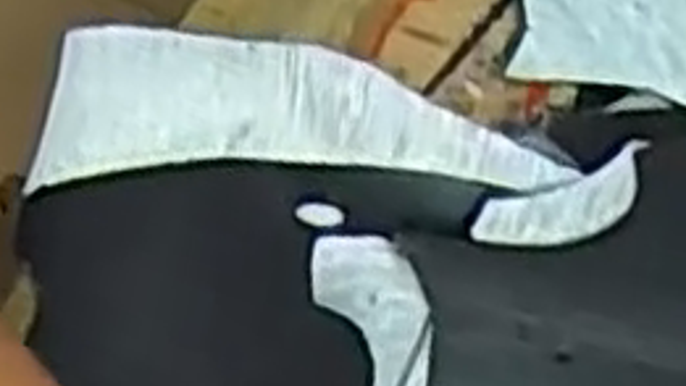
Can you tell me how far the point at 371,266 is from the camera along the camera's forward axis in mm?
473

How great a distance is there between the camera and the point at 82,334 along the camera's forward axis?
0.429 meters

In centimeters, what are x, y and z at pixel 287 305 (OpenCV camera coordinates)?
(-1.4, 2.8, 44.4)

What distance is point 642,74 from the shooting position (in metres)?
0.514

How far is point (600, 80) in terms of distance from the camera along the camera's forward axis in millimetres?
508

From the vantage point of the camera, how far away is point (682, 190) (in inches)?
18.94

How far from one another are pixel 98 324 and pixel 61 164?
4.1 centimetres

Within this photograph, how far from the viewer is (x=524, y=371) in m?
0.462

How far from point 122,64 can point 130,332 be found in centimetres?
7.0

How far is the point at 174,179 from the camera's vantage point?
44.1cm

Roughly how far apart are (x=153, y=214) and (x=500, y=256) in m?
0.095

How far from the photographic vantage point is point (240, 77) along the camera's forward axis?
455 mm

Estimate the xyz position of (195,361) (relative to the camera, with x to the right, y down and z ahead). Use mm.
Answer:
(-36, 41, 431)

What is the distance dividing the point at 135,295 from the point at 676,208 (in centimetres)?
15.1

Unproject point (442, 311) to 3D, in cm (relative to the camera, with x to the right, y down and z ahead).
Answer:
(2.6, 3.1, 46.6)

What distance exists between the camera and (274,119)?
0.453 meters

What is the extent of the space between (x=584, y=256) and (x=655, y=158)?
1.36 inches

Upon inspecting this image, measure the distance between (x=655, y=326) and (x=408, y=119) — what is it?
0.086 metres
